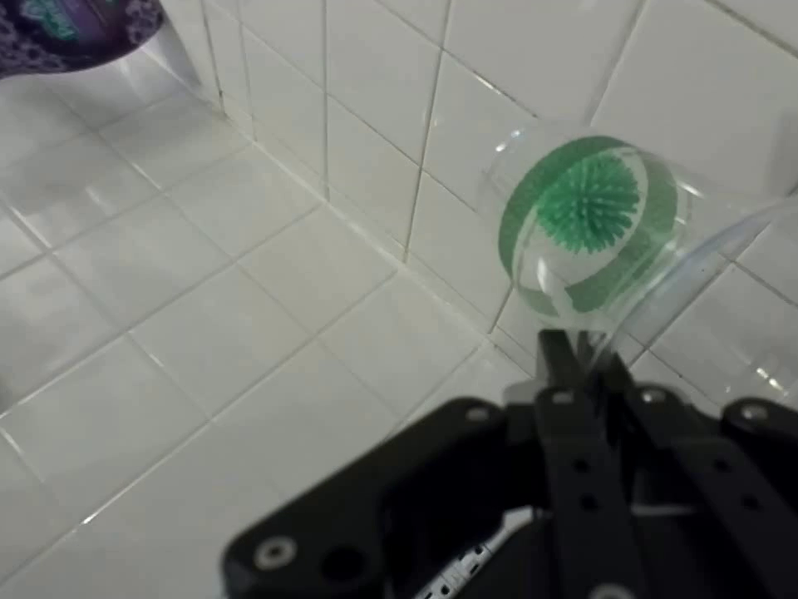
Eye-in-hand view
Suppose a depth sensor read the purple bottle located at (1, 38) as exactly as far away as the green spiky ball, and the reading for the green spiky ball was accurate. Was the reading for the purple bottle located at (1, 38) too high or too low?
[A] too high [B] too low
B
Placing a thin print of this photo face down on a lightbox and looking down through the paper, which side would the green spiky ball appear on: left or right?
[A] left [B] right
A
If a second camera were placed far out along the first camera's view direction, facing back at it, which object would it see as closer, the purple bottle located at (1, 38) or the green spiky ball?
[A] the purple bottle [B] the green spiky ball
A
If the arm picks up the green spiky ball and sets it down on the purple bottle located at (1, 38), is its sideways motion in the image leftward?
[A] yes [B] no
A
